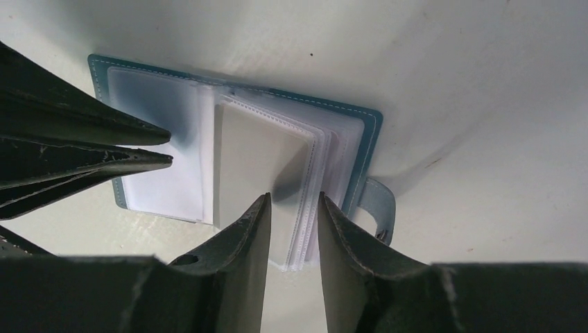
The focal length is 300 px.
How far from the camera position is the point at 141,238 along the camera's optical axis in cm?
23.6

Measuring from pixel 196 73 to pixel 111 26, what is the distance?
47 millimetres

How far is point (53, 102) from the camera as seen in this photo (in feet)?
0.353

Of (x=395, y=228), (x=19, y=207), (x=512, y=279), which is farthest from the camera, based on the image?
(x=395, y=228)

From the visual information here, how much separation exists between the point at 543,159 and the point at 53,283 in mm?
189

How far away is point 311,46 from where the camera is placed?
13.8 centimetres

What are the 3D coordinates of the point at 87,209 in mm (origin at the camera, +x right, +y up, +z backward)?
(-161, -33, -229)

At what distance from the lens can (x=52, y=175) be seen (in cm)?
10.5

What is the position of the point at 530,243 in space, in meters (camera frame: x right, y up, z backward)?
(0.138, -0.046, -0.174)

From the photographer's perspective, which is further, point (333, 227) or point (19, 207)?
point (19, 207)

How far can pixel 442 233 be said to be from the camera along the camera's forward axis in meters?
0.181

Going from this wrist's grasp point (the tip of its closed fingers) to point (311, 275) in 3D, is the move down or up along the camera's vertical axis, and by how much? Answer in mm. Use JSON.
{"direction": "down", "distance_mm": 64}

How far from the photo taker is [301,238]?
0.547 feet

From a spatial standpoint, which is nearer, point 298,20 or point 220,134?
point 298,20

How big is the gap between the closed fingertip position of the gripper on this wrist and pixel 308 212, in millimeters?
13

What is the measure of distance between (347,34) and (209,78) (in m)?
0.073

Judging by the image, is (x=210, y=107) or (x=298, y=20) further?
(x=210, y=107)

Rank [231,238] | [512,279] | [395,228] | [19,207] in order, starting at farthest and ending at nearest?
1. [395,228]
2. [19,207]
3. [231,238]
4. [512,279]

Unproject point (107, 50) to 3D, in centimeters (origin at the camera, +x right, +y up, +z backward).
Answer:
(-10.0, 6.1, -15.6)

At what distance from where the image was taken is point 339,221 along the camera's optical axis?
0.339 ft

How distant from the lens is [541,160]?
147 mm

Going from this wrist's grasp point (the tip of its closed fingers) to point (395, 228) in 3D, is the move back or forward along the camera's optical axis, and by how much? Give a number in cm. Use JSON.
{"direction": "forward", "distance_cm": 3.7}

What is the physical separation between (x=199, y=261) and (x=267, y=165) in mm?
84

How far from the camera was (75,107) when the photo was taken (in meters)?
0.116

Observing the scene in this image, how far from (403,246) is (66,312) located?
0.626 feet

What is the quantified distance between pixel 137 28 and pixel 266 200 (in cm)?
10.8

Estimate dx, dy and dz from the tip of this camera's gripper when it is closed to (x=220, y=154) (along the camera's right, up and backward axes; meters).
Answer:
(-0.039, 0.023, -0.012)
